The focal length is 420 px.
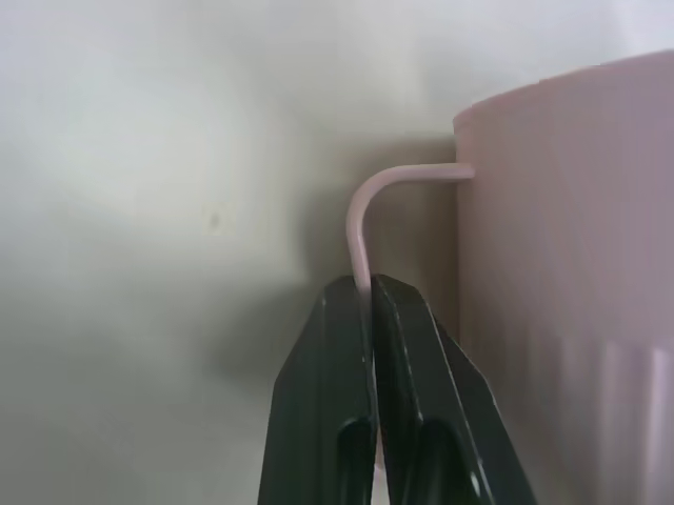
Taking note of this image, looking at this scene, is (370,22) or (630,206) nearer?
(630,206)

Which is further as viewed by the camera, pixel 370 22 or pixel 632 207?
pixel 370 22

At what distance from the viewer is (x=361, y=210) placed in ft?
0.288

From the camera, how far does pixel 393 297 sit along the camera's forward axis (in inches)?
3.02

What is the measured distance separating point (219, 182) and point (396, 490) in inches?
2.71

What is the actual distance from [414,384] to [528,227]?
37 millimetres

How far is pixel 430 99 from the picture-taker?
0.104 metres

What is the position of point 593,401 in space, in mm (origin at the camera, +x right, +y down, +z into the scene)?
(43, 25, 68)

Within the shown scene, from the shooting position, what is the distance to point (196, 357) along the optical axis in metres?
0.089

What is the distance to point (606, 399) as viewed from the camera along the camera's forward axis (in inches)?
2.64

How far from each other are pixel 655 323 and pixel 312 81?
8.2 centimetres

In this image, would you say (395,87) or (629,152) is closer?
(629,152)

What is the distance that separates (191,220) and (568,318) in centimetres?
7.6

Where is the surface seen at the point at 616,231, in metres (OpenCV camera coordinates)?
(0.046, -0.004, 0.067)

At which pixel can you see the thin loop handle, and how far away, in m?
(355,215), 0.087 m

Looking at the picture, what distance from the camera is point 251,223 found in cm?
9.3

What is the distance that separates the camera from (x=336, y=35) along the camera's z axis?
9.7 centimetres

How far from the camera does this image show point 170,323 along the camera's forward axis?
0.088m
